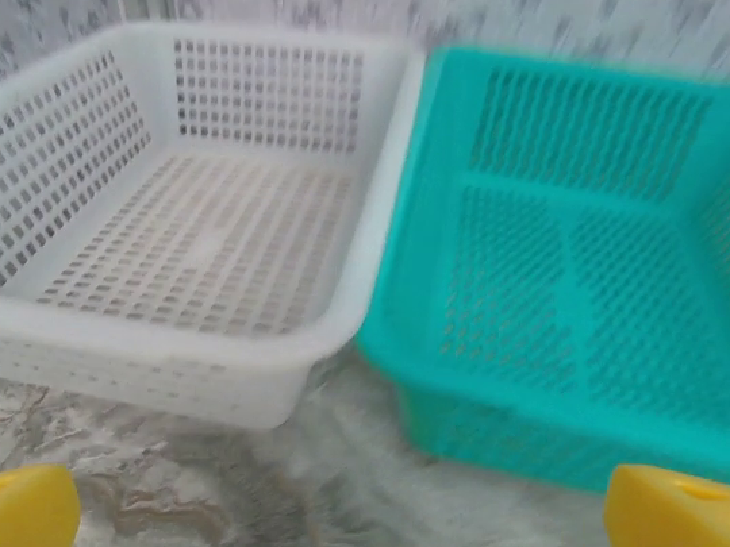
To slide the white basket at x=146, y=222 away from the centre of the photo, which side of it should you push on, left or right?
right
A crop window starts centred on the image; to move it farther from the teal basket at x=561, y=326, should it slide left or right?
left
